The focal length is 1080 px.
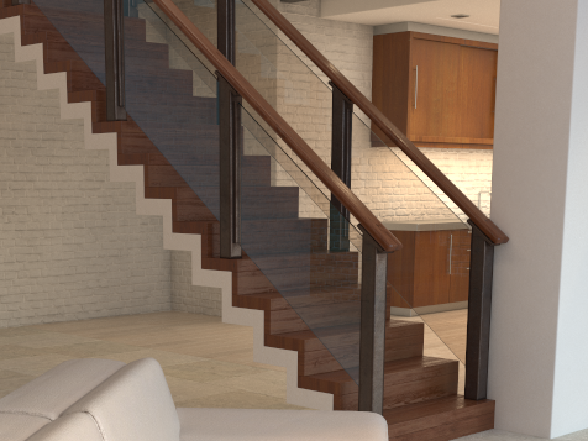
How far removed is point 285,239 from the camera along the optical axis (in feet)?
18.5

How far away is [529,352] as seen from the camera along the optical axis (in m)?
5.75

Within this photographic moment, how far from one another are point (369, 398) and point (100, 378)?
7.11 ft

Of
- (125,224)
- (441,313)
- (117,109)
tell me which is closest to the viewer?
(441,313)

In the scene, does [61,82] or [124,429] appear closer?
[124,429]

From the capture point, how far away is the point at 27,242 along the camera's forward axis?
10064 mm

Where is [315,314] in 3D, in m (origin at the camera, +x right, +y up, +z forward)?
(0.11, -0.48, 5.51)

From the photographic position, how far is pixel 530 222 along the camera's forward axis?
575cm

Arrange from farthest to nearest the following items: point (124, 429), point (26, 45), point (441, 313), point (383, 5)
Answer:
point (383, 5) > point (26, 45) > point (441, 313) > point (124, 429)

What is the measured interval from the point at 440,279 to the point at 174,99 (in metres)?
1.79

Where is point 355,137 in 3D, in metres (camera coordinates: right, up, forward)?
(0.35, 0.46, 6.50)

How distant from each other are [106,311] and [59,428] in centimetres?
832

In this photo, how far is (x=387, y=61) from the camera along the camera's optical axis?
36.1 ft

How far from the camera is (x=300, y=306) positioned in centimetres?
559

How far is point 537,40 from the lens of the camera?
573 centimetres

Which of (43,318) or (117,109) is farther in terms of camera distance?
(43,318)

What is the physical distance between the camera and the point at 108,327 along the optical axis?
992 centimetres

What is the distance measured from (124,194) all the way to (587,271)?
6.02 m

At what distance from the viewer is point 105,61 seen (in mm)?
6608

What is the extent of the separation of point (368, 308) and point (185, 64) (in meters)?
1.84

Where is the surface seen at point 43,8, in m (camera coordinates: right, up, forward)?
(-1.59, 1.32, 7.10)

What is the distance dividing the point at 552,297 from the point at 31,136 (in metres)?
5.92
